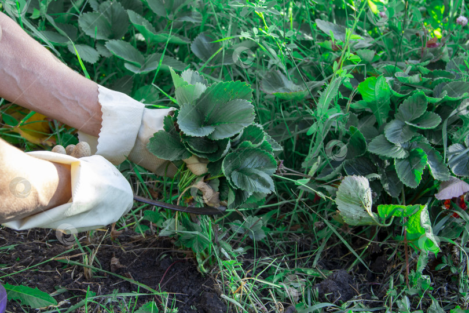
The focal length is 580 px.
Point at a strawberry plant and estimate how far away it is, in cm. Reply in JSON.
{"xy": [219, 137], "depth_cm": 75.4}
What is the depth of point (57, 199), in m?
0.740
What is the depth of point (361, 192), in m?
0.801
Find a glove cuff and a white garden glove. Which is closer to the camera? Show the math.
Glove cuff: at (116, 126), depth ≈ 88.5 cm
White garden glove: at (87, 196), depth ≈ 73.4 cm
Compare the depths: 73.4 < 88.5
Closer: white garden glove
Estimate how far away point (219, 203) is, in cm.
79.3
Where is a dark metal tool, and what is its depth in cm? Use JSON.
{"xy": [181, 207], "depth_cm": 80.1}
